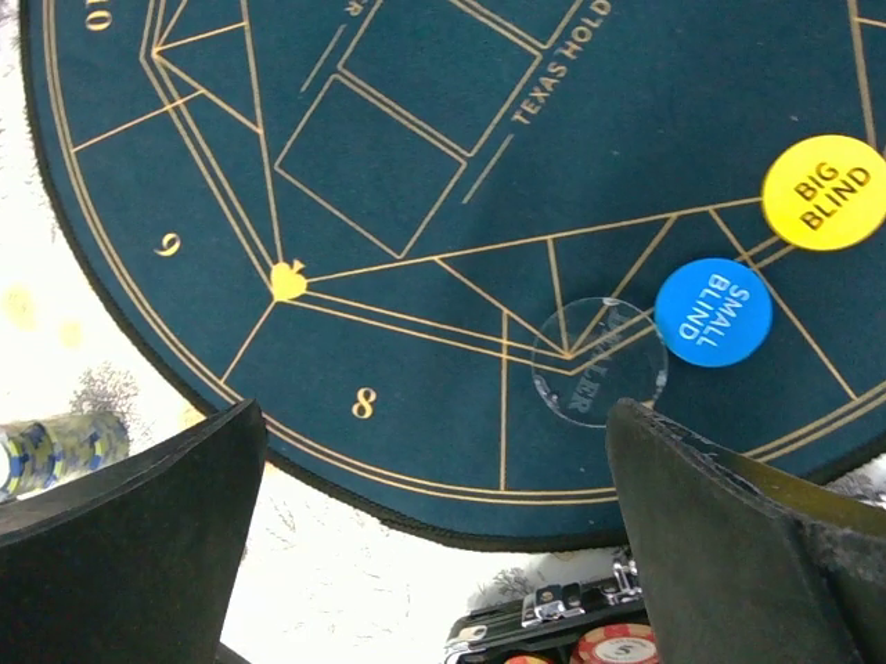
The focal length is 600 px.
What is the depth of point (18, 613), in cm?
6.3
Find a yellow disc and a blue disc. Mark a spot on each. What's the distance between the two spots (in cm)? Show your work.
Yellow disc: at (829, 192), depth ≈ 26.4 cm
Blue disc: at (715, 311), depth ≈ 27.6 cm
Offset across the image ≈ 7.0 cm
Depth offset = 27.6 - 26.4 = 1.2 cm
Straight-line distance = √(offset across the image² + depth offset²) = √(7.0² + 1.2²) = 7.1 cm
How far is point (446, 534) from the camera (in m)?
0.32
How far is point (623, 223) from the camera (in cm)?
28.8
